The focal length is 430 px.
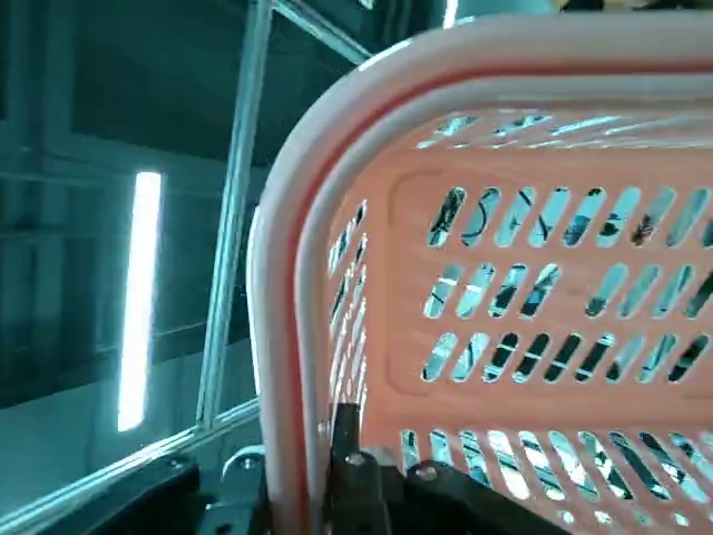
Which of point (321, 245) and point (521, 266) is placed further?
point (521, 266)

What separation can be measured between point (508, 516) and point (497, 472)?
0.149 metres

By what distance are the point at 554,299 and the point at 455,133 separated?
12.6 cm

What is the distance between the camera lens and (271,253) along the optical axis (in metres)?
0.087

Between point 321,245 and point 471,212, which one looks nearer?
point 321,245

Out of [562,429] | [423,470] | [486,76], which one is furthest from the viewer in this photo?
[562,429]

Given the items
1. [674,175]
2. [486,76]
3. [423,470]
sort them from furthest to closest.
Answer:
1. [674,175]
2. [423,470]
3. [486,76]

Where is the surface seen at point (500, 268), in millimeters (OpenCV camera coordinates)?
(78, -1, 236)

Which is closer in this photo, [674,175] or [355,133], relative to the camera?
[355,133]

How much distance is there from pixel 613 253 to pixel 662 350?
7.9 centimetres

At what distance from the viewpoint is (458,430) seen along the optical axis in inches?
9.93

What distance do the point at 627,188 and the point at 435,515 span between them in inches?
7.96

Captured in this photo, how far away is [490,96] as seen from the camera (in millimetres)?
81

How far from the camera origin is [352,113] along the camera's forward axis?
0.270ft

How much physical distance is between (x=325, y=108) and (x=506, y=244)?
0.187m

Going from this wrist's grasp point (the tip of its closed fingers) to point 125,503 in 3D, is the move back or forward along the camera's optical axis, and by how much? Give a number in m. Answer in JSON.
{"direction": "back", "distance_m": 0.062}

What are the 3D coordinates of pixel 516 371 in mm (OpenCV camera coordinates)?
(95, 61, 257)

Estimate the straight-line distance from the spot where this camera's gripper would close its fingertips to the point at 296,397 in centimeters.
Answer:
6.5

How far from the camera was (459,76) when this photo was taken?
8.0 cm

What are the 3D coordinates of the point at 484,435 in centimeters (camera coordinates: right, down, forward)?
(7.3, 9.6, 24.8)

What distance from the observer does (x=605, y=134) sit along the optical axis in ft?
0.519

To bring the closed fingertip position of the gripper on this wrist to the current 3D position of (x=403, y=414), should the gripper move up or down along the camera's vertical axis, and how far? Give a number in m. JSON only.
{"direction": "down", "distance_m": 0.030}

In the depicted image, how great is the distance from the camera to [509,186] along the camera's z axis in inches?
8.89

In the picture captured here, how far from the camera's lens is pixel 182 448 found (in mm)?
1114

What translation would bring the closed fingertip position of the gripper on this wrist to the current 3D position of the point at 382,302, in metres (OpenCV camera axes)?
(0.022, -0.036, 0.087)

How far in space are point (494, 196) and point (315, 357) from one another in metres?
0.179

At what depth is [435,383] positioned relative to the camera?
253 millimetres
